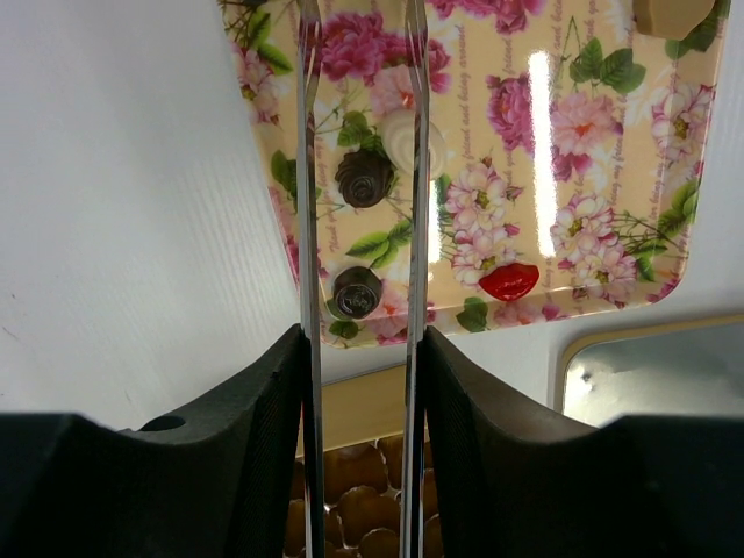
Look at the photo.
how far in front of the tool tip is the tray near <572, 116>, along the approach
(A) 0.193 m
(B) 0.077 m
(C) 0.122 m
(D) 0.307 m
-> C
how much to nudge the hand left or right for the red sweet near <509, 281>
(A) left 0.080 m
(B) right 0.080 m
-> B
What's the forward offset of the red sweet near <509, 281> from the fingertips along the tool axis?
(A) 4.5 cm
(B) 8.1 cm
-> B
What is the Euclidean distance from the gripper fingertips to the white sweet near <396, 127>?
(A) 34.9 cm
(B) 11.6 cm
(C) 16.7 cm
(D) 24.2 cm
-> B
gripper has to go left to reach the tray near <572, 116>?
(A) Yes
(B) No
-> B
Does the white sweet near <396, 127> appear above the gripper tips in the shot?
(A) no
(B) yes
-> B
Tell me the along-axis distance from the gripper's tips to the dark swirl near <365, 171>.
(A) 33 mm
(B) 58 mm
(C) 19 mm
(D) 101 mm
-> D
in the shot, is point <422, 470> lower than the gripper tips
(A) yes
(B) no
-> A
